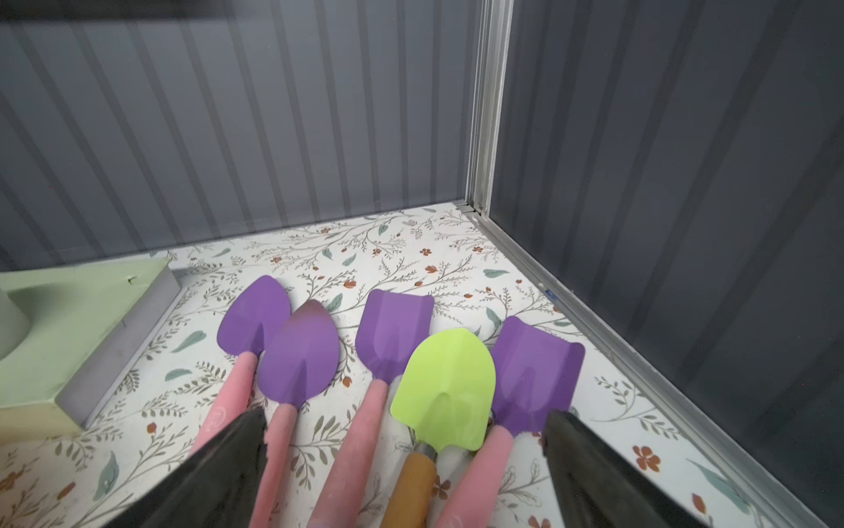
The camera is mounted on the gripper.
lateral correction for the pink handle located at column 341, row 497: left
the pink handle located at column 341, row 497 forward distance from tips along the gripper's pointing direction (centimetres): 3.2
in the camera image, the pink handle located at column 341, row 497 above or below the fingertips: below
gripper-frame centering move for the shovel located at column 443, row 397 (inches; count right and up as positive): (1.1, -4.5)
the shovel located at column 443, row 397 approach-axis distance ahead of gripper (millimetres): 108
